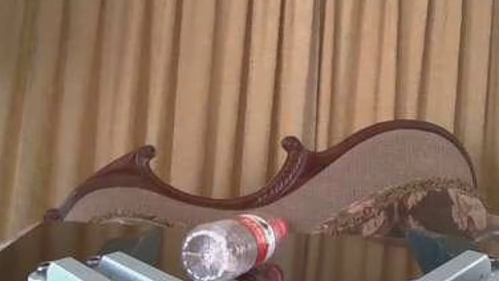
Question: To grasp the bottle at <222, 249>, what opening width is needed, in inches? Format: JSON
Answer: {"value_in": 2.3}

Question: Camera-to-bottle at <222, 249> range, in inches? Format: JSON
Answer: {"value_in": 20.3}

